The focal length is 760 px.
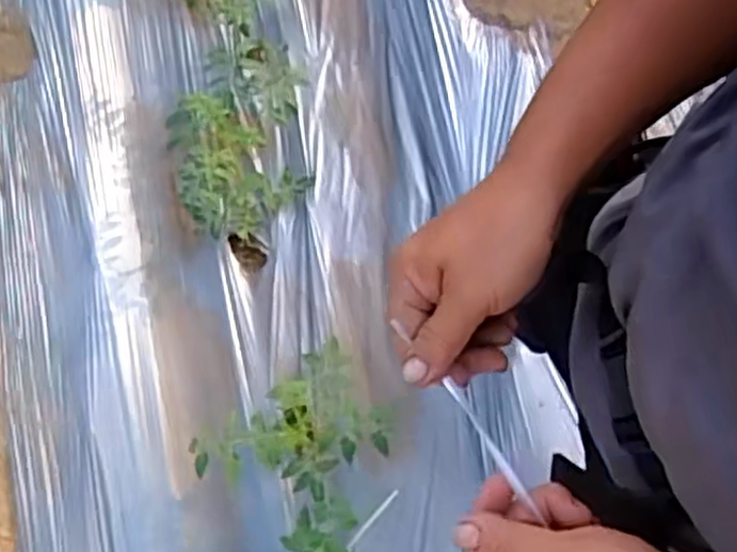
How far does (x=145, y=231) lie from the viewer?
4.892 feet

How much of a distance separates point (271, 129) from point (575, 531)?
3.936 ft

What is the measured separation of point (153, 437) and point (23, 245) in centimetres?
45.3

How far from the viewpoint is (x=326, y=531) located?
3.973ft

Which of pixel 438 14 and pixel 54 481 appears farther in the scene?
pixel 438 14

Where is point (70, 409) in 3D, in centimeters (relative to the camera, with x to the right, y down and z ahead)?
(-54.3, 24.4, 137.7)

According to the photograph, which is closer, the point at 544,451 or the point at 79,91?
the point at 544,451

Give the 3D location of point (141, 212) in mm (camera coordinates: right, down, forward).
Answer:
(-450, -126, 1501)

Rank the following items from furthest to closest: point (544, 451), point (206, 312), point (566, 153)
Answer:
point (206, 312), point (544, 451), point (566, 153)

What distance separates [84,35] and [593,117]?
1.448 m

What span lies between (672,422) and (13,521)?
131.8 cm

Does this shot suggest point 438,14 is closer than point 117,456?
No

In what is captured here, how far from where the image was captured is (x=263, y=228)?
1516mm

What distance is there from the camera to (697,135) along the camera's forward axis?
413 millimetres

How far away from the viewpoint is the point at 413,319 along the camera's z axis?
1.467 feet

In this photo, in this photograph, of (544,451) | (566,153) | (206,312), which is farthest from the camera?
(206,312)

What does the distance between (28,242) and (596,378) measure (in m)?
1.282

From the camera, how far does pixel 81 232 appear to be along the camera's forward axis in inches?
57.64

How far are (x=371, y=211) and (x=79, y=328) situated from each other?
0.608 metres

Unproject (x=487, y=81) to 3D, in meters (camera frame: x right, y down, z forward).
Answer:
(0.239, -0.390, 1.541)

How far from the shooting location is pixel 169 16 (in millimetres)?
1615

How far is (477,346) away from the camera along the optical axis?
0.462 meters

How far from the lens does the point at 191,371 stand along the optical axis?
1432 millimetres
